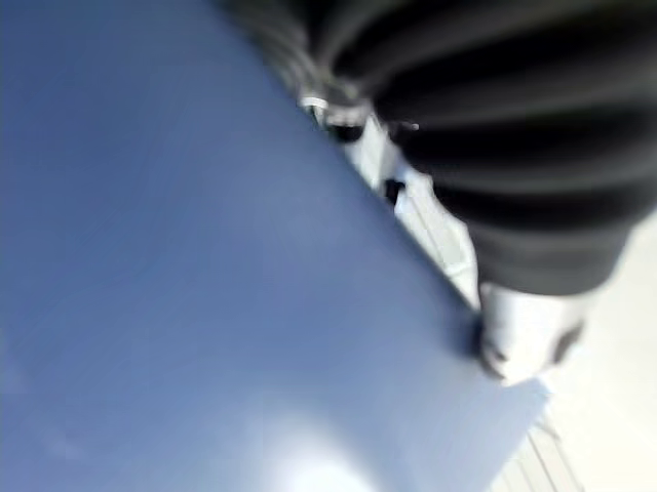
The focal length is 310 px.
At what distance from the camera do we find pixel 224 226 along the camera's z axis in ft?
0.23

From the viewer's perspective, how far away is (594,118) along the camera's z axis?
58 millimetres

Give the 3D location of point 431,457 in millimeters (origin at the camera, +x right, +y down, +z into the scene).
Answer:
(43, 92, 138)

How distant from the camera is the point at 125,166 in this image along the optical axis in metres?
0.06

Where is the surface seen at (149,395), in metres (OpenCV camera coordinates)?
(-0.039, 0.030, 0.065)

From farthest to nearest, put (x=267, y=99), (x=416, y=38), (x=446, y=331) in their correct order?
(x=446, y=331)
(x=267, y=99)
(x=416, y=38)

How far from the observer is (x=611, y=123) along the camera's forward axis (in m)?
0.06

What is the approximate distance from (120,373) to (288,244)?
44mm

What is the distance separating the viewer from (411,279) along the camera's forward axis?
0.297 ft

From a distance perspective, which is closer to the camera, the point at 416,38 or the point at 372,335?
the point at 416,38

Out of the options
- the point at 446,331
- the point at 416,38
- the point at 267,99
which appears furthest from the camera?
the point at 446,331

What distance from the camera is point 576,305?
0.10m

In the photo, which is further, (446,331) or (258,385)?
(446,331)

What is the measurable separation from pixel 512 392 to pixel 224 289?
0.16 meters

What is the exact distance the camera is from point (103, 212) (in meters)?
0.06

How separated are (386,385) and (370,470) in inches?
0.92

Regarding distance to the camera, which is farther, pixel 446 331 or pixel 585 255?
pixel 446 331

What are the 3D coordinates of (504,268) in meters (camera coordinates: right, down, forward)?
(0.050, 0.005, 0.093)

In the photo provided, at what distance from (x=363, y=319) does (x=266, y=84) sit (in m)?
0.06

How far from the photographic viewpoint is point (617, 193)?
6.5 cm

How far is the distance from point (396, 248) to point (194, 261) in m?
0.05

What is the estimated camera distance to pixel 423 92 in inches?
2.79

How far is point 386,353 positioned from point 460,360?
0.07 meters
